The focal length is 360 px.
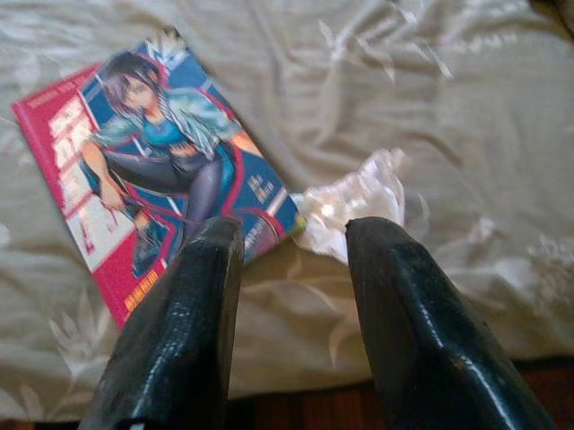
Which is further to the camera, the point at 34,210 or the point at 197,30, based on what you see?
the point at 197,30

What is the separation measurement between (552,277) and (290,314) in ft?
0.65

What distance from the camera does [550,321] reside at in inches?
10.51

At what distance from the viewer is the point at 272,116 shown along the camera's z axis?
0.942ft

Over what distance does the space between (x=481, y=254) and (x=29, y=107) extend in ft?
1.18

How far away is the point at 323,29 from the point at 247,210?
188mm

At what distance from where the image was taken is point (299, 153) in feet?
0.91

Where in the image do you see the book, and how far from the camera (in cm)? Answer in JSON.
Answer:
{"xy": [152, 170], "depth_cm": 25.7}

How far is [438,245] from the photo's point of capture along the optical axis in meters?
0.26

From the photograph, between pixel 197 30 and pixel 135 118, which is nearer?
pixel 135 118

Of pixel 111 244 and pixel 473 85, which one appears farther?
pixel 473 85

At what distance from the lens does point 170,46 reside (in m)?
0.29

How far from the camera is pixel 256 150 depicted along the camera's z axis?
0.26m

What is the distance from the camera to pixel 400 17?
1.073 ft

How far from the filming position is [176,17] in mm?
313

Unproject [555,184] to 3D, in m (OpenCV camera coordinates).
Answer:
(0.213, -0.023, 0.282)

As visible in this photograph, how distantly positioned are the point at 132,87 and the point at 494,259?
0.30 m

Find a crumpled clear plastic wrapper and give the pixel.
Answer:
(354, 201)

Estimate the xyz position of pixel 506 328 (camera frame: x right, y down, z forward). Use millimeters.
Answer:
(162, 86, 264)
